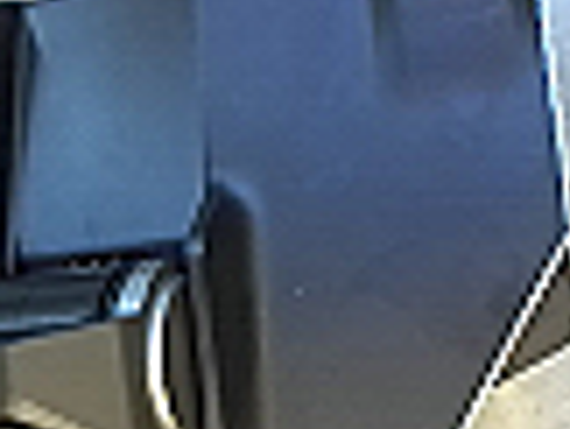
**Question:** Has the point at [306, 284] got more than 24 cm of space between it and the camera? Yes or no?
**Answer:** Yes.

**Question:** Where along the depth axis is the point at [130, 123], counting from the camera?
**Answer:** Approximately 50.5 cm.

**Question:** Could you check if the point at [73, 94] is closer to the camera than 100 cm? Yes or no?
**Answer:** Yes.

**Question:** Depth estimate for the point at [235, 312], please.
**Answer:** Approximately 42.3 cm.

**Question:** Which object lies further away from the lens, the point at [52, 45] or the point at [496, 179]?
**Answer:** The point at [52, 45].

